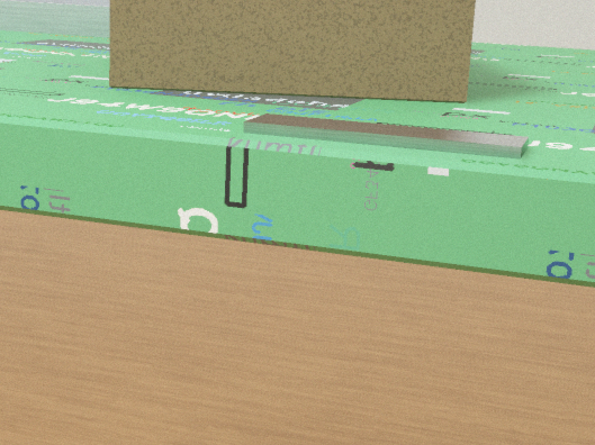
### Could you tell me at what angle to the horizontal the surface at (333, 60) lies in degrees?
90

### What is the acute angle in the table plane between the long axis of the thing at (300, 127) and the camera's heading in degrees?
74

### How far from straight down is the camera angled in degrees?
77

